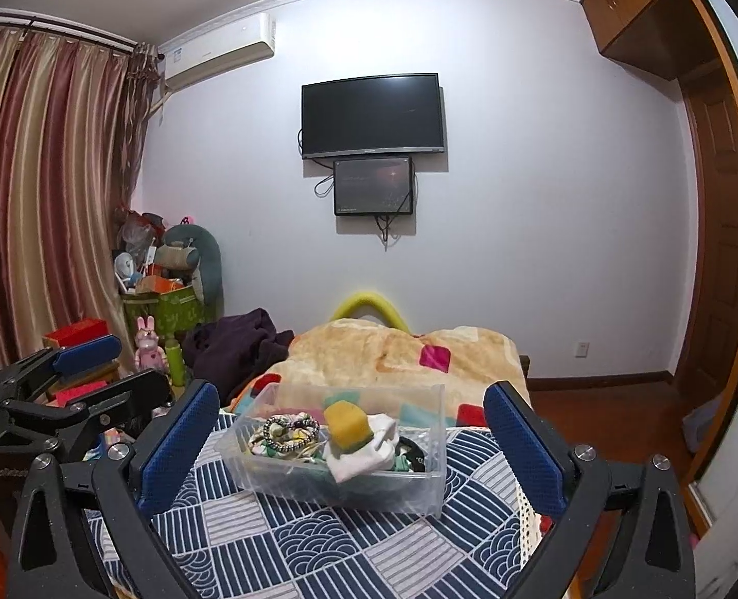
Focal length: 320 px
Is the surface at x=356, y=355 more than 2 ft from where the picture was taken?
A. No
B. Yes
B
Estimate the distance from the camera to the surface at x=497, y=221.
A. 4.9 ft
B. 2.4 ft
A
Let me know whether the surface at x=298, y=203 is farther from the camera than 3 ft.
A. No
B. Yes
B
Tell me how far into the scene the surface at x=404, y=235 sits, measured from the camera.
A. 5.3 ft
B. 8.7 ft
C. 1.9 ft
D. 3.2 ft
A
Tell me how far into the scene the surface at x=422, y=456 sits, measured from the camera.
A. 1.1 ft
B. 4.5 ft
C. 9.2 ft
D. 2.2 ft
A
please estimate depth for the surface at x=255, y=294
A. 9.2 ft
B. 4.0 ft
C. 6.0 ft
D. 13.9 ft
C
How far is the surface at x=285, y=179 from where the picture was taken?
A. 2.6 ft
B. 5.4 ft
B
